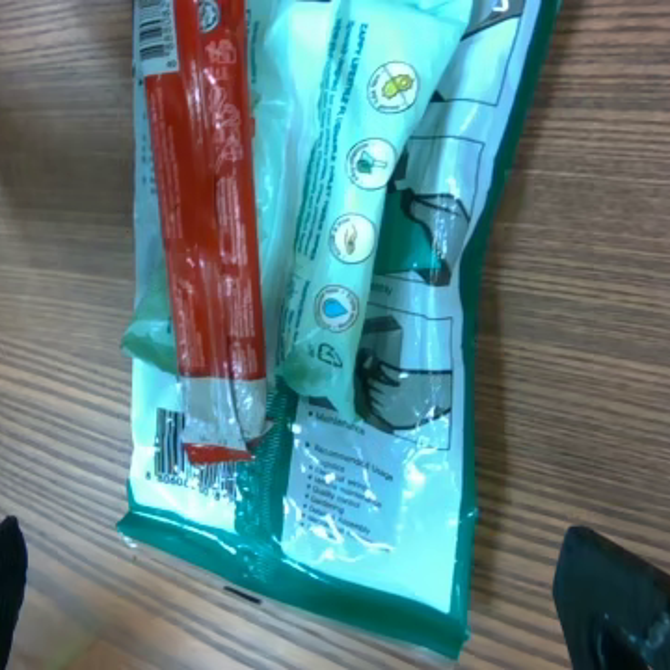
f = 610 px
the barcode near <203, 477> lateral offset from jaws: 3.3 cm to the left
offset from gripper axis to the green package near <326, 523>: 1.2 cm to the right; 7.0 cm down
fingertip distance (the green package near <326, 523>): 11.1 cm
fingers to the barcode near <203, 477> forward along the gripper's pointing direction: 11.2 cm
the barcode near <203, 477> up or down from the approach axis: down
